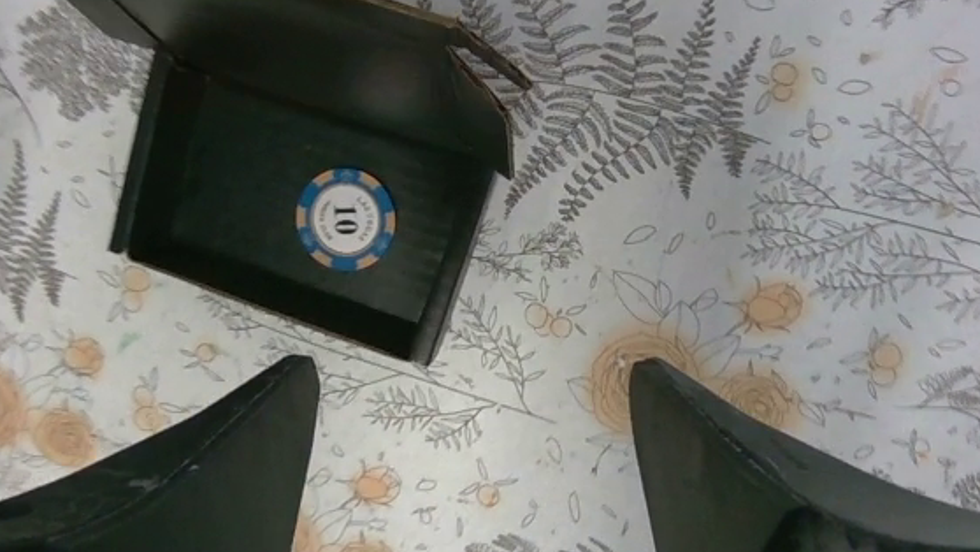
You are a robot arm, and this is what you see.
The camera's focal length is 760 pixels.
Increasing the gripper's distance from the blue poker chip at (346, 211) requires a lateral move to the right.
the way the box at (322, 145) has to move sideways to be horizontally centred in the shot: right.
